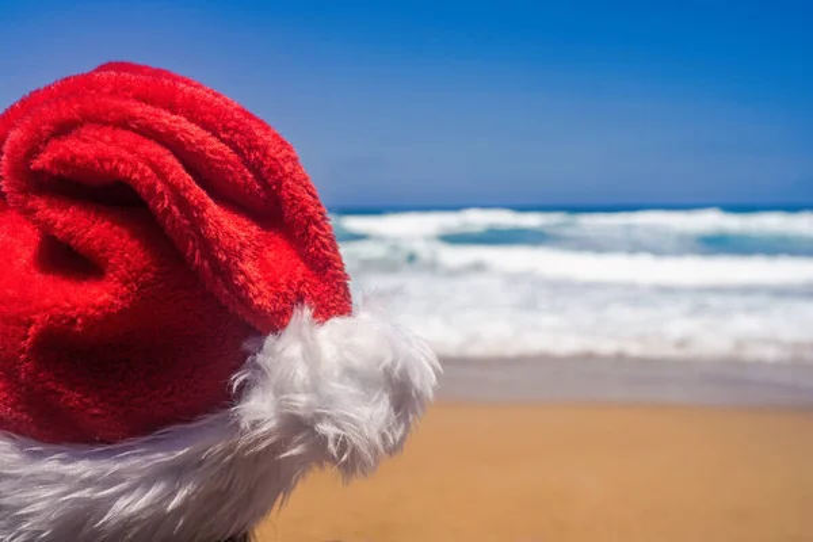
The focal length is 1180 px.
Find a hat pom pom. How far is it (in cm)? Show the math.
Location: (335, 389)
Opposite edges: (235, 411), (438, 367)
Size in pixels = sqrt((438 - 235)^2 + (411 - 367)^2) = 208 px
Actual size: about 9.0 cm
Depth = focal length * actual size / size in pixels = 1180 * 9.0 / 208 = 51.1 cm
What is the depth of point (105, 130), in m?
0.506
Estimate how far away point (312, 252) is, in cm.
53.2
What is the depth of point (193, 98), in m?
0.525
